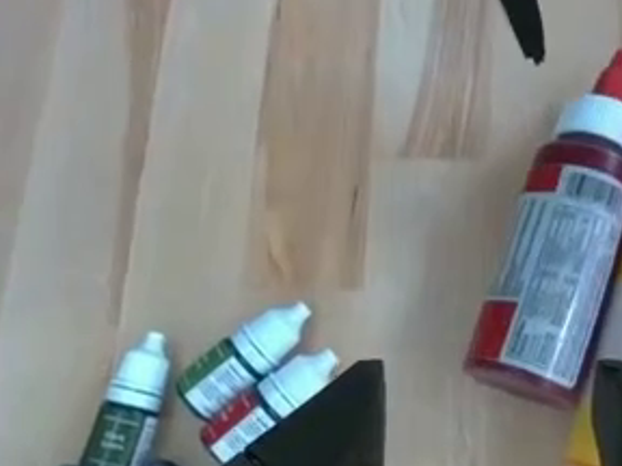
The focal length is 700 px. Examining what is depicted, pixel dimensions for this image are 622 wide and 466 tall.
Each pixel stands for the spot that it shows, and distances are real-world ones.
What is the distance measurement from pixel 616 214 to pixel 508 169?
5.3 centimetres

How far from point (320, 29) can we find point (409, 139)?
0.061 meters

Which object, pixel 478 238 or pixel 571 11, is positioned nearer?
pixel 478 238

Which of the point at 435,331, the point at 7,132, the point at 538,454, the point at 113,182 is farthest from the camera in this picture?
the point at 7,132

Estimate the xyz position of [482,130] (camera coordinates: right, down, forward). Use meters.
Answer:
(0.062, -0.037, 0.250)

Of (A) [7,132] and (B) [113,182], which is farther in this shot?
(A) [7,132]

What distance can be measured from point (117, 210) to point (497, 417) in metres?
0.158

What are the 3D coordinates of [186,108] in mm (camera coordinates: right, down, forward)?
(-46, -47, 286)

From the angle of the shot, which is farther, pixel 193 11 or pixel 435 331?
pixel 193 11

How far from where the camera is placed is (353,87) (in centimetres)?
27.0

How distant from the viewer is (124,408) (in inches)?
9.10

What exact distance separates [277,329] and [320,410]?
5.67 inches

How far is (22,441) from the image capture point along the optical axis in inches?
10.02

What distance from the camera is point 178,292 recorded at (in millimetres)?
259

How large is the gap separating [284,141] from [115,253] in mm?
73

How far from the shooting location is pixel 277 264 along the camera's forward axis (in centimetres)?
25.3

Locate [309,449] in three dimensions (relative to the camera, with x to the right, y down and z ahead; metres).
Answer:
(0.000, 0.023, 0.075)

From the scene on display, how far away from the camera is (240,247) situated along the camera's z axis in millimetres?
259

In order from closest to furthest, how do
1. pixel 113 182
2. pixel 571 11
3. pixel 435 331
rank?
1. pixel 435 331
2. pixel 571 11
3. pixel 113 182

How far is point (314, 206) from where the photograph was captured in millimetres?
257

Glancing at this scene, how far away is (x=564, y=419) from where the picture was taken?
20.8 centimetres

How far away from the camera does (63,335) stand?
0.868 ft

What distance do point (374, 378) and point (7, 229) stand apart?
22.5cm
